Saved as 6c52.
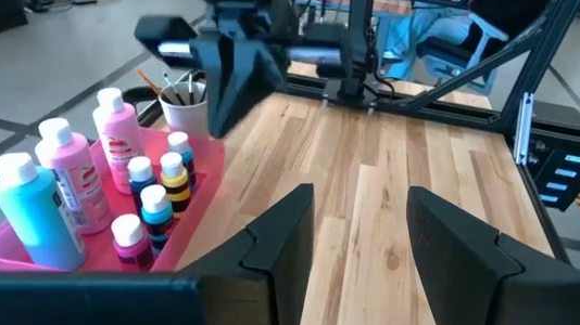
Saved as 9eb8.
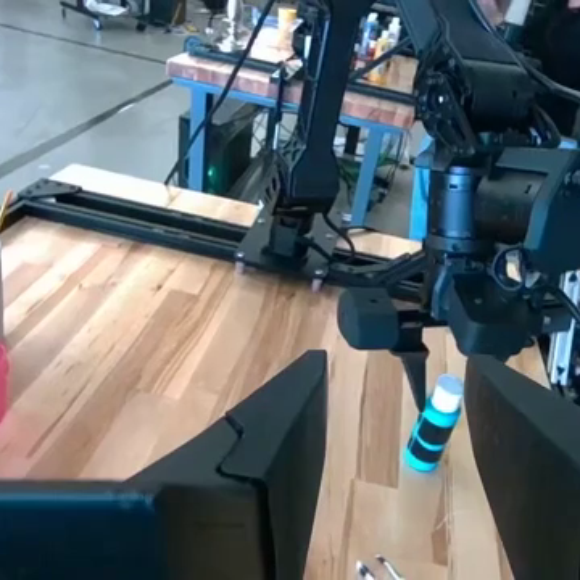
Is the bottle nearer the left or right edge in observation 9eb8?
Right
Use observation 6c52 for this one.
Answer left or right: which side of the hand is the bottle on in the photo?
Left
